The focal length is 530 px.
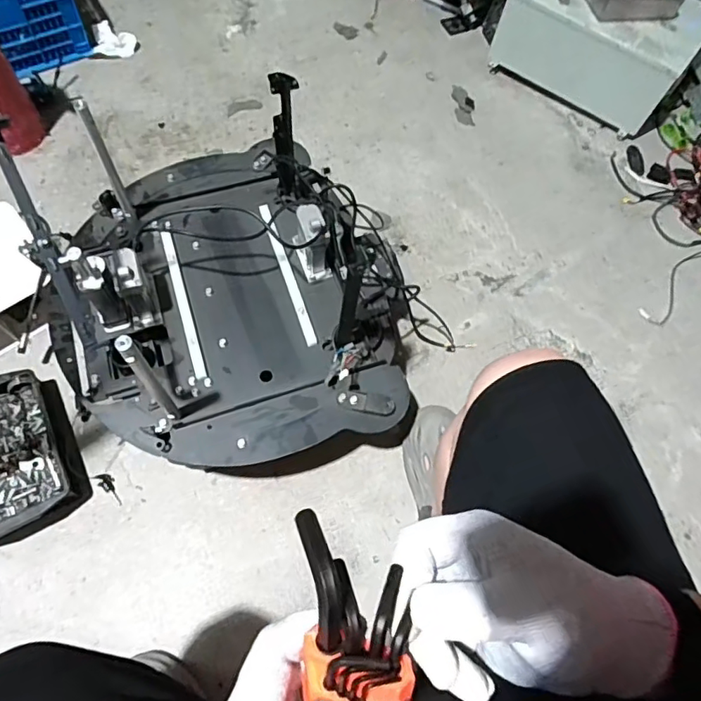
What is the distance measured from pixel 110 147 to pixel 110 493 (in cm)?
80.0

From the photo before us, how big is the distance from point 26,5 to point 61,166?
377 millimetres

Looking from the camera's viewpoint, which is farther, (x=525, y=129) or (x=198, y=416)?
(x=525, y=129)

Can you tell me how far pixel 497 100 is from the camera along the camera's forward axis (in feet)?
4.210

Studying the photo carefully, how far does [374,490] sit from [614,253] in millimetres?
727

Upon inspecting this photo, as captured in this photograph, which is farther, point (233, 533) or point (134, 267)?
point (233, 533)

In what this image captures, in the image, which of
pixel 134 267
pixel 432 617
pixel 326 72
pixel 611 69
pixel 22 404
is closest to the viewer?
pixel 432 617

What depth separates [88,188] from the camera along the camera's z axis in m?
1.154

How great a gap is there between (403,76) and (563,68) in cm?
38.8

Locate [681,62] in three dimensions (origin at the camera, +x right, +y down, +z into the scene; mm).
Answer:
(679, -594, 1071)

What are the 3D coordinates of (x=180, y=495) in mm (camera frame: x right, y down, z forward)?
(-292, 245, 913)

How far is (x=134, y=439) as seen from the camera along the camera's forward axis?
753mm

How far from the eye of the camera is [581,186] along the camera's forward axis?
119.6cm

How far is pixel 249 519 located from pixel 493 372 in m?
0.582

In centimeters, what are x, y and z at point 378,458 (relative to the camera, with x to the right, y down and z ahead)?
(4.8, 19.1, 96.6)

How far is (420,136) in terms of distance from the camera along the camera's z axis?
4.155 ft

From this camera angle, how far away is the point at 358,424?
807 millimetres

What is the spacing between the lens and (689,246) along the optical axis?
1.144m

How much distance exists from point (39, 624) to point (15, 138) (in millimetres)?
999

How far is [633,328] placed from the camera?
3.544 ft

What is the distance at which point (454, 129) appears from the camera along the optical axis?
126.4 cm

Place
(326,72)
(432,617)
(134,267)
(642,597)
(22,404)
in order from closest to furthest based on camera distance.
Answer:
(432,617) < (642,597) < (134,267) < (22,404) < (326,72)

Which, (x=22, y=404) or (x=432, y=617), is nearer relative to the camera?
(x=432, y=617)
